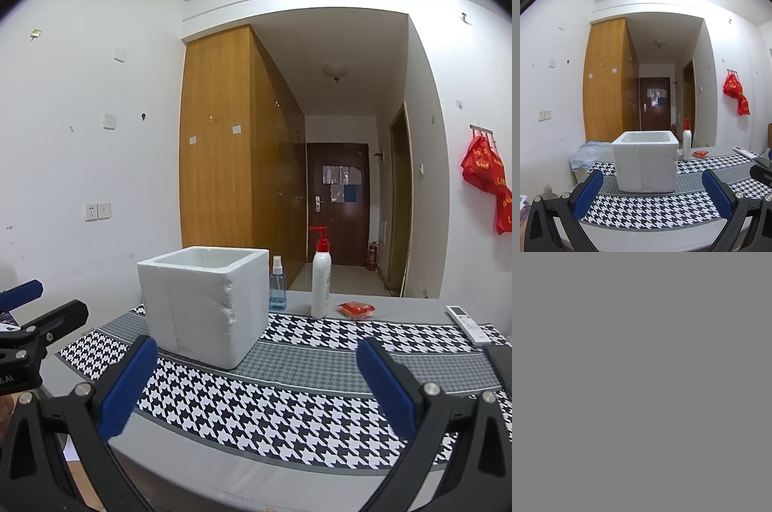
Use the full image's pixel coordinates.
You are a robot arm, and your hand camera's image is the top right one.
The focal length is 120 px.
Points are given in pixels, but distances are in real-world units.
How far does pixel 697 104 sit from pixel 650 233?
2.196 m

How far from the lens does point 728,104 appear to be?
1331 mm

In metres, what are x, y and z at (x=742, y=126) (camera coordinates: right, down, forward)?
(1.429, -0.017, 1.362)

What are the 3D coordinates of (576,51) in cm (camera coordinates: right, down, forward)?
(-92.7, -99.7, 115.1)

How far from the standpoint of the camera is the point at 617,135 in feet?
5.142

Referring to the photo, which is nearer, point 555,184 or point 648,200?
point 648,200

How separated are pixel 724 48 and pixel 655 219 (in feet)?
6.741

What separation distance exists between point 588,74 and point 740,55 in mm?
2322

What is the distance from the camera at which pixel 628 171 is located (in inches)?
12.16

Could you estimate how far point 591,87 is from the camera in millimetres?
1477

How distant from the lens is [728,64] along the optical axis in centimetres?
124.4

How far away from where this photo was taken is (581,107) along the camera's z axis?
1479mm

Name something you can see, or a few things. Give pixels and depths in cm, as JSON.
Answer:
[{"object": "desk", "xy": [651, 235], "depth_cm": 16.8}, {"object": "houndstooth cloth", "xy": [651, 209], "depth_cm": 25.0}]

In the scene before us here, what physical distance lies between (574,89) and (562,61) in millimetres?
426

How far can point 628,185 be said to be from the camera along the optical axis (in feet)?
1.041

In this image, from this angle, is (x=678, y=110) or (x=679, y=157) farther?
(x=678, y=110)

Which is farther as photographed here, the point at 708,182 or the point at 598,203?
the point at 598,203

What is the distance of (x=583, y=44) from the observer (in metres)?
1.270
